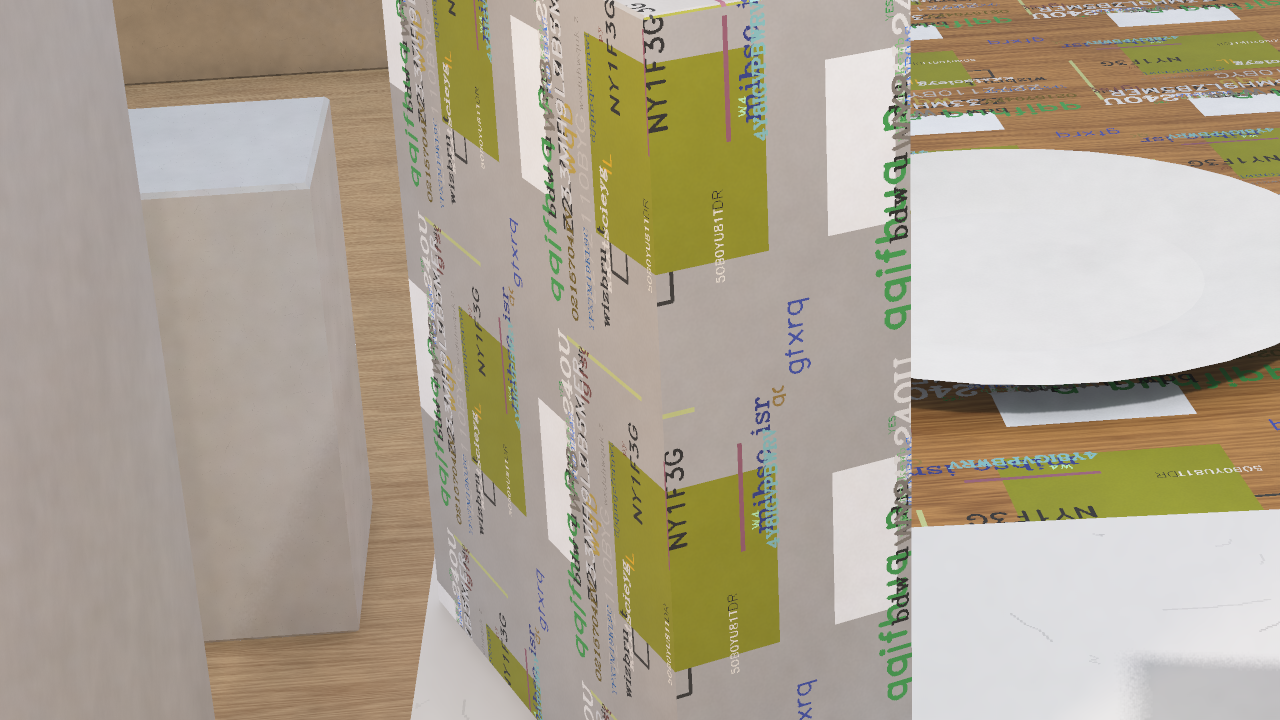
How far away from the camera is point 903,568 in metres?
0.566

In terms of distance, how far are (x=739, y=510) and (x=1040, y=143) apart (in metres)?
0.613

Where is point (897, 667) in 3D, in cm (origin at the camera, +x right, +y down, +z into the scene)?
(6.4, 7.7, 57.6)

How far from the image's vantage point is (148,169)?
183.4cm

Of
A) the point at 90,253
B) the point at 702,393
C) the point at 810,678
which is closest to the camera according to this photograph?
the point at 702,393

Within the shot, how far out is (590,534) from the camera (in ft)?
1.903

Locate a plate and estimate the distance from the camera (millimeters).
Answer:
(1085, 267), 948 millimeters

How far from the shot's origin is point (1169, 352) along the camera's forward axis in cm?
84.5

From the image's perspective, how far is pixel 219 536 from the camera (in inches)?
74.66

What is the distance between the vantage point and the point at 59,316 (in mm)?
1343

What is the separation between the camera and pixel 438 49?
60.8 cm

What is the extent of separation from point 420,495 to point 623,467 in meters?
1.641

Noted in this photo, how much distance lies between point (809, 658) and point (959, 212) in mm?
482

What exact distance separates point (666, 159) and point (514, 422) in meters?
0.139

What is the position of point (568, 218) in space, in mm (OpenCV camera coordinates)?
(-17, -34, 547)

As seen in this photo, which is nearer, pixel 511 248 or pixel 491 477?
pixel 511 248

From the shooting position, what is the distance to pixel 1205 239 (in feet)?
3.155

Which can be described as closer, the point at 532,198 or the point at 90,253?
the point at 532,198
